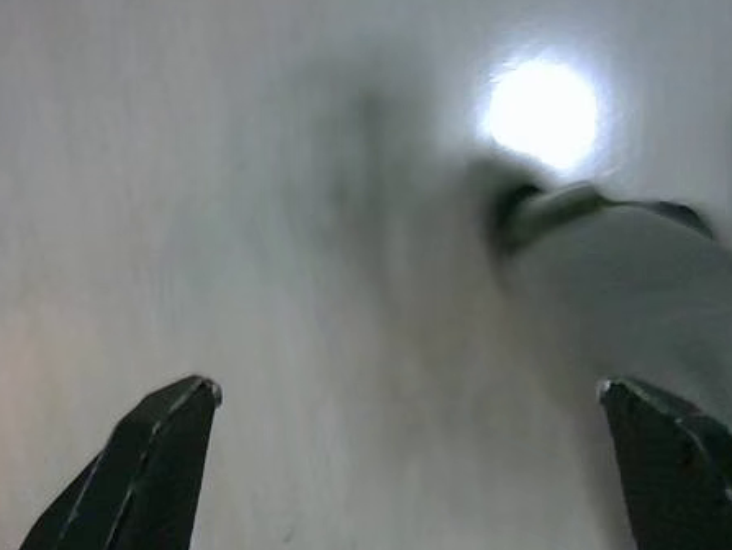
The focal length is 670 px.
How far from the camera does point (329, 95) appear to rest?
60.4 cm

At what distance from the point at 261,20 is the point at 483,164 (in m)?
0.238

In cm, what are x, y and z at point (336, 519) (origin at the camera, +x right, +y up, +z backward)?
(-3.1, -25.8, -69.8)

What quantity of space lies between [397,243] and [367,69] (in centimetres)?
15.6

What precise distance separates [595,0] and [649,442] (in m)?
0.534

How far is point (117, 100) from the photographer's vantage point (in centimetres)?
62.9

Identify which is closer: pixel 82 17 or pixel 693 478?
pixel 693 478

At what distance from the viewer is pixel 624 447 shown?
0.106 m

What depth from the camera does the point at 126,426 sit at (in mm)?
87

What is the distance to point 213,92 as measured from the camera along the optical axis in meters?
0.623

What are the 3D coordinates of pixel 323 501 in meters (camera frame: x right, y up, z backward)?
(-0.045, -0.239, -0.696)

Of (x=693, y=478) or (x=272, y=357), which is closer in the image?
(x=693, y=478)

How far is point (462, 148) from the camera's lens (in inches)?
23.25

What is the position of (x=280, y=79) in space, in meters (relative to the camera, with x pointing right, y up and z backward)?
(-0.077, 0.178, -0.611)

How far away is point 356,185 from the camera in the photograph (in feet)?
2.019

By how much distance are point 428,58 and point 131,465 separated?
549 millimetres

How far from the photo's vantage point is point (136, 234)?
2.141ft

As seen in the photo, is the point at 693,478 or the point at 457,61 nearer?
the point at 693,478

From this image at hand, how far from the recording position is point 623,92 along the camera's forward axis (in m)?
0.559

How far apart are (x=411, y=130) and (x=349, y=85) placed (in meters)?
0.068

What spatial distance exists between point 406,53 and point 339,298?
0.231m
